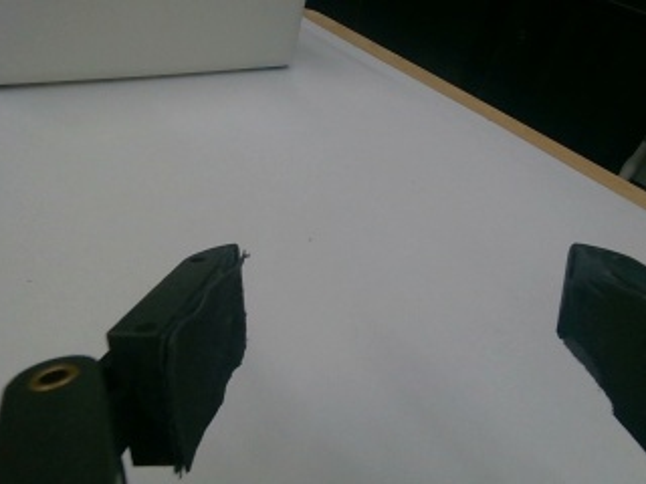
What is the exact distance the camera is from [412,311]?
22.6 centimetres

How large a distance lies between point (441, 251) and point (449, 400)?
0.336 feet

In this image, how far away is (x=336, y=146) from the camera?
13.46 inches

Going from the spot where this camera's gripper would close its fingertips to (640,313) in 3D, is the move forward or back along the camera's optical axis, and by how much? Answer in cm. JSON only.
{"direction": "back", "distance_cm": 4.2}

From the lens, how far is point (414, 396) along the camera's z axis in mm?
190

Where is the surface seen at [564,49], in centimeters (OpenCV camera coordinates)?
(84.7, -67.9, 146.3)

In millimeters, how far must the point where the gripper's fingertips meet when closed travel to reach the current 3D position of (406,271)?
141

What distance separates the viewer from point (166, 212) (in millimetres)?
249

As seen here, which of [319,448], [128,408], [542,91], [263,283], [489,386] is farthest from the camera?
[542,91]

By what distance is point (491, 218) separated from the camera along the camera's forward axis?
0.306 metres

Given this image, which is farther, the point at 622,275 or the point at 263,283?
the point at 263,283

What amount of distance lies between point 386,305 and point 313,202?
8.9cm

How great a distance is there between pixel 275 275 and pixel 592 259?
0.546 ft

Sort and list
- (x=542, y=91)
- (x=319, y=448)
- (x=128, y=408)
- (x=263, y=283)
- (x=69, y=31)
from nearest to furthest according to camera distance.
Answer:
(x=128, y=408)
(x=319, y=448)
(x=263, y=283)
(x=69, y=31)
(x=542, y=91)

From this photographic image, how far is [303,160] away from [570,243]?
201mm

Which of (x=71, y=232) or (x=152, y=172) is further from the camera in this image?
(x=152, y=172)

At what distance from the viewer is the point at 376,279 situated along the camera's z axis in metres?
0.240

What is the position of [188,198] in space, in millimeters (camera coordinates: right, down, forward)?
(-77, -25, 262)

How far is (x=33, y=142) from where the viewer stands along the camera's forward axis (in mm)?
275

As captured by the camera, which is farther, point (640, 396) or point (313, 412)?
point (313, 412)

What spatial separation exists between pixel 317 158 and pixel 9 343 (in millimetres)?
211

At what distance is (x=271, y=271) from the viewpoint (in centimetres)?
23.0

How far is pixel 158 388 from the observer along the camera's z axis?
0.065m

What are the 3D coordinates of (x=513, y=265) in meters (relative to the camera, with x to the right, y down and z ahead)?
(0.122, 0.015, 0.270)

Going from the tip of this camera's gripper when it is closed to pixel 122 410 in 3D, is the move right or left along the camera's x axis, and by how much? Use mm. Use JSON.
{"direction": "left", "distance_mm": 48}

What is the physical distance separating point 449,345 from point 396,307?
3.3 centimetres

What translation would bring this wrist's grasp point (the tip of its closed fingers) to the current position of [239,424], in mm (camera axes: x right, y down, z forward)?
(-50, 62, 57)
